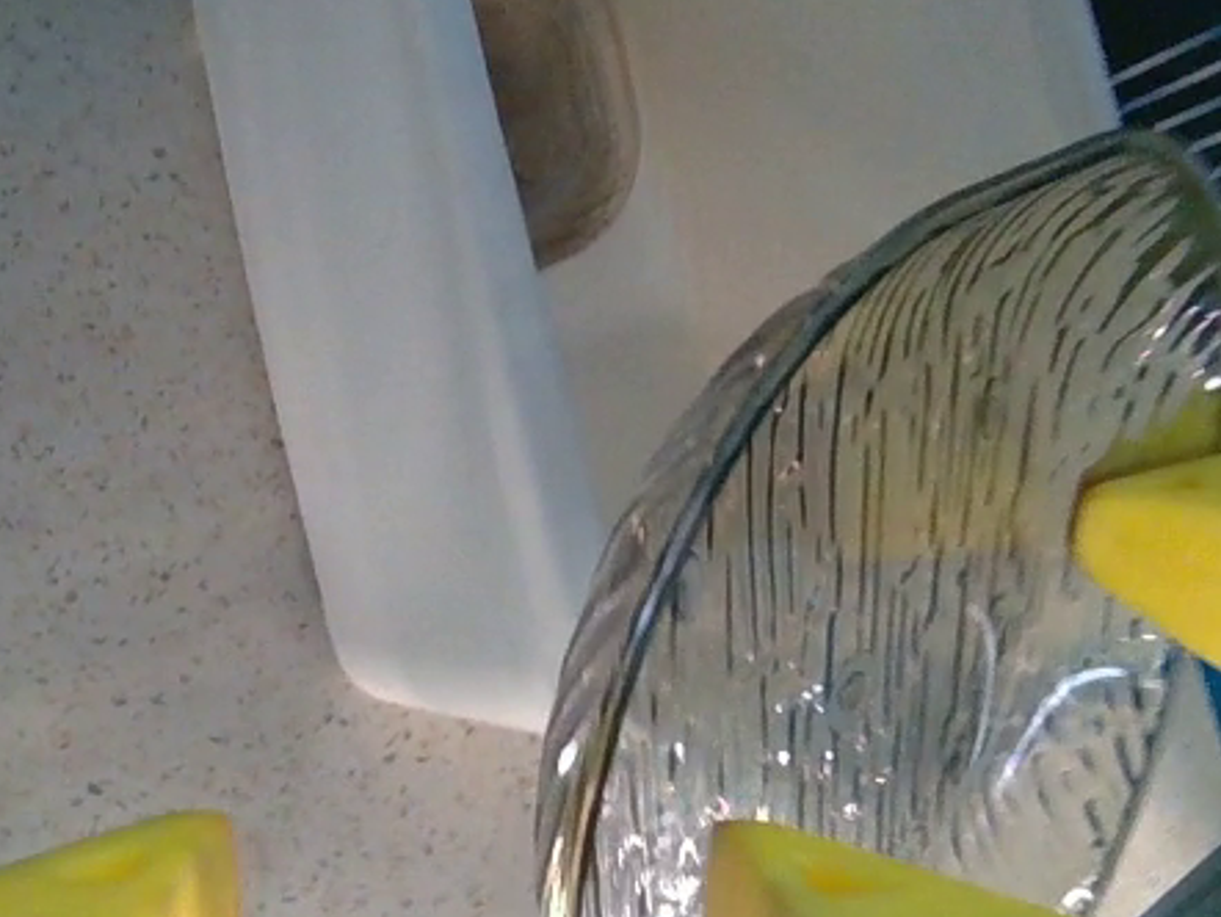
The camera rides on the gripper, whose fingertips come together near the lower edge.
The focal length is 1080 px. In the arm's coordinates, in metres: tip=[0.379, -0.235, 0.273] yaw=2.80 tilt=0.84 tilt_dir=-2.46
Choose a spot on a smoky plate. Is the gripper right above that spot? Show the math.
Smoky plate: pixel (551, 84)
Spot straight below the gripper: (30, 761)
Error right in the picture: about 0.170 m
Error up in the picture: about 0.259 m
Picture right, in the arm's axes = (cos(yaw), sin(yaw)) = (cos(2.80), sin(2.80)) = (-0.942, 0.335)
Picture up, in the arm's axes = (-sin(yaw), cos(yaw)) = (-0.335, -0.942)
Move = error right * picture right + error up * picture up = 0.170 * (-0.942, 0.335) + 0.259 * (-0.335, -0.942) = (-0.247, -0.187) m
Goal = tip + move = (0.379, -0.235) + (-0.247, -0.187) = (0.132, -0.422) m
Length of the move = sqrt((-0.247)^2 + (-0.187)^2) = 0.310 m
Lined up (within 0.02 m)? 0.310 >= 0.02, so no
